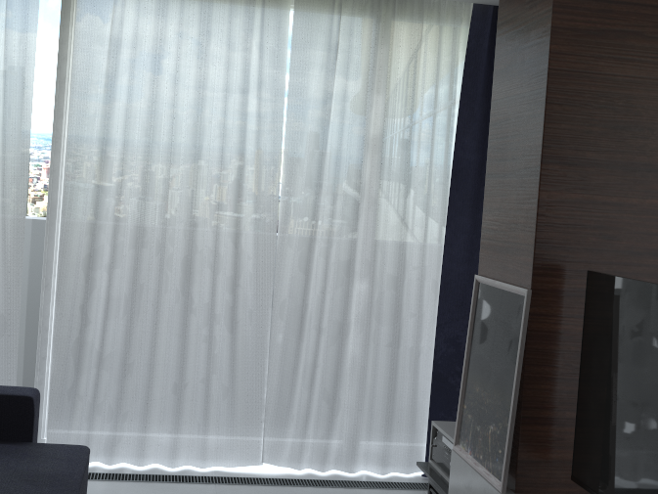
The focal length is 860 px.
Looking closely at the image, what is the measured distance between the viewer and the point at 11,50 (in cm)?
426

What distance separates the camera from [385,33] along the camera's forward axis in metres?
4.59

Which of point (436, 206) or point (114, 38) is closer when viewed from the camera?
point (114, 38)

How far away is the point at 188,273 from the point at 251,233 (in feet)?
1.29

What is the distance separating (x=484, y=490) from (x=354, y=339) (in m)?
1.60

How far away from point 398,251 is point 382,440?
101cm

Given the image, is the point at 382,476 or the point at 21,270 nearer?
the point at 21,270

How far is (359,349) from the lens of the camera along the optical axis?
4.66 meters

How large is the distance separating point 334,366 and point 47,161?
1859 millimetres

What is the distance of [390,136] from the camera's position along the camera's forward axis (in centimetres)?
465

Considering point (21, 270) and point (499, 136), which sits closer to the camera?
point (499, 136)

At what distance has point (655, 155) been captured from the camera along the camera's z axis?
3.07 m

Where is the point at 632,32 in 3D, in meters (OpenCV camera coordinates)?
(1.04, -0.74, 3.02)

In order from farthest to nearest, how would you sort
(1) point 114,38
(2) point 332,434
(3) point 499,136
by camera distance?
(2) point 332,434
(1) point 114,38
(3) point 499,136

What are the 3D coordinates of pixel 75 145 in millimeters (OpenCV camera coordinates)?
(-1286, -515, 4294)

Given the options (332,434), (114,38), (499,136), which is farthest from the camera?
(332,434)

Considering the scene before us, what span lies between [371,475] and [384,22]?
2.43 metres

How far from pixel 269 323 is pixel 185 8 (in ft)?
5.56

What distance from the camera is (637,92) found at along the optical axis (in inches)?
120

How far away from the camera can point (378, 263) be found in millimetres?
4664

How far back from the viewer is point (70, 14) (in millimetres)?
4368

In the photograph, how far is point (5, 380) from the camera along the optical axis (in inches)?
172

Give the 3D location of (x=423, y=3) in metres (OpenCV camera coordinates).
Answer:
(0.50, -1.29, 4.57)
